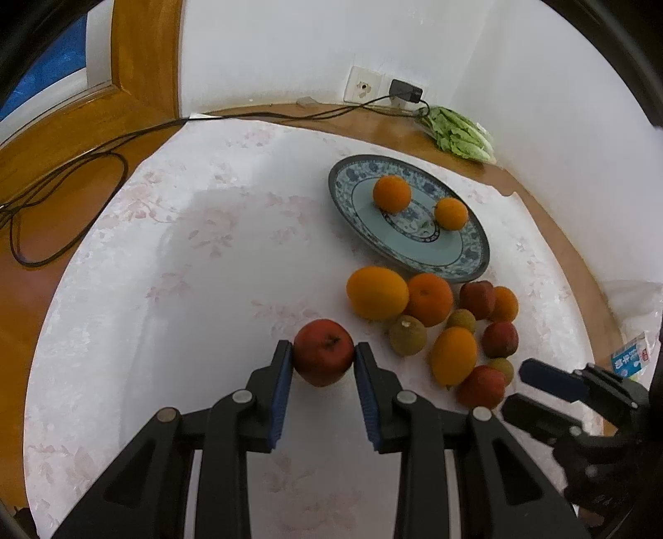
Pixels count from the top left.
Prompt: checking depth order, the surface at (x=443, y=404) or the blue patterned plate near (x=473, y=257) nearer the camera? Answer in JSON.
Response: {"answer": "surface at (x=443, y=404)"}

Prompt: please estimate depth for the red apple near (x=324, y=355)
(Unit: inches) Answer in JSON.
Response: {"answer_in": 4}

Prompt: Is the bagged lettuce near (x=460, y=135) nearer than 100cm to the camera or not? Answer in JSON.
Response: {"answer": true}

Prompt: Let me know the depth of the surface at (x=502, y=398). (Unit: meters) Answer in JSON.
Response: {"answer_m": 0.12}

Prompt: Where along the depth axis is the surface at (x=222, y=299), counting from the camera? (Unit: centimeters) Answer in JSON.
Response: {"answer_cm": 15}

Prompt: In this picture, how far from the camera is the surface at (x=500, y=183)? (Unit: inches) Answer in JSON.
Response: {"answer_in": 17}

